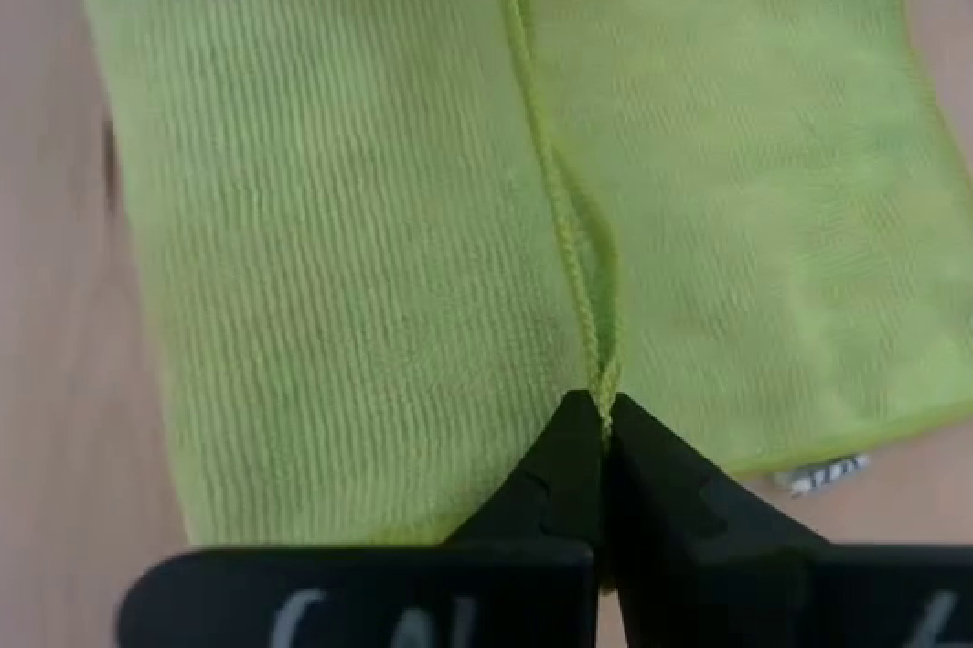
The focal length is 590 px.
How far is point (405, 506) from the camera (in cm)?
11.7
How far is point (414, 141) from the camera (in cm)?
13.5
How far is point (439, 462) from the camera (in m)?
0.121
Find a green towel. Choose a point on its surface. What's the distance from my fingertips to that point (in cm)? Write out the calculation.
Where the fingertips would meet: at (609, 421), depth ≈ 10.9 cm
Green towel: at (425, 156), depth ≈ 13.4 cm
Forward = object depth - fingertip depth = 13.4 - 10.9 = 2.5 cm
Right of the fingertips ≈ -3.9 cm
Down from the fingertips ≈ -5.6 cm
Distance = √(forward² + right² + down²) = √(2.5² + (-3.9)² + (-5.6)²) = 7.3 cm
